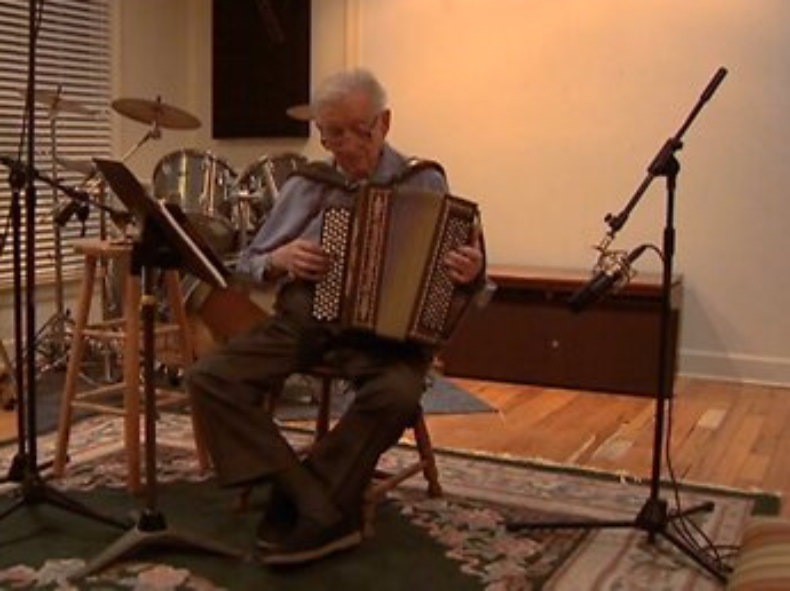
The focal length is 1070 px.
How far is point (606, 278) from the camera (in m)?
2.51
